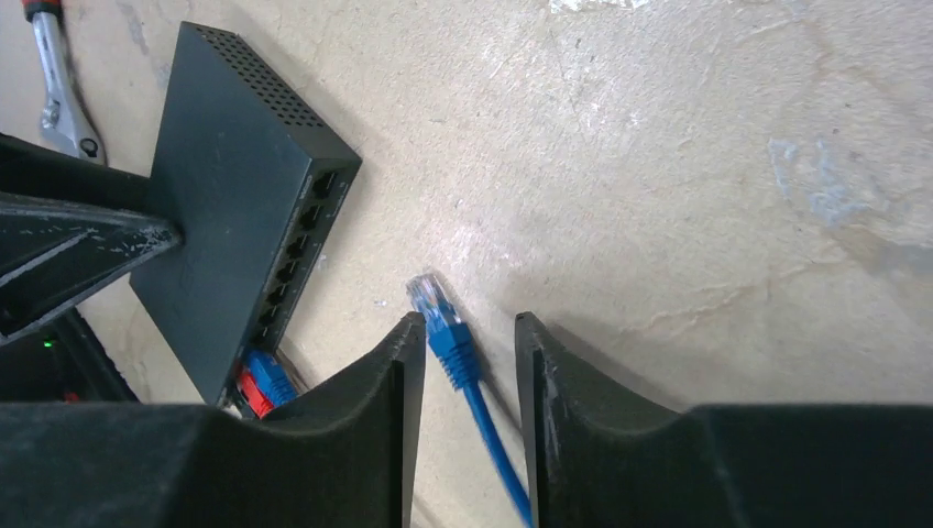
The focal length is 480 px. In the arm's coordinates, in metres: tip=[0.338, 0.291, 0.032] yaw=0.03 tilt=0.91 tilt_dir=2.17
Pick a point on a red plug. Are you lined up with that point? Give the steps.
Red plug: pixel (251, 393)
Where the gripper would land if lowered vertically: (506, 341)
Offset right in the image: about -0.137 m
Offset up in the image: about -0.041 m
Image right, in the arm's axes = (cos(yaw), sin(yaw)) = (cos(0.03), sin(0.03)) = (1.000, 0.030)
Image up, in the arm's axes = (-sin(yaw), cos(yaw)) = (-0.030, 1.000)
Move = offset right * image right + offset up * image up = -0.137 * (1.000, 0.030) + (-0.041) * (-0.030, 1.000) = (-0.136, -0.045) m
New position = tip + move = (0.338, 0.291) + (-0.136, -0.045) = (0.202, 0.246) m
Distance to move = sqrt((-0.136)^2 + (-0.045)^2) = 0.143 m
Lined up (within 0.02 m)? 0.143 >= 0.02, so no
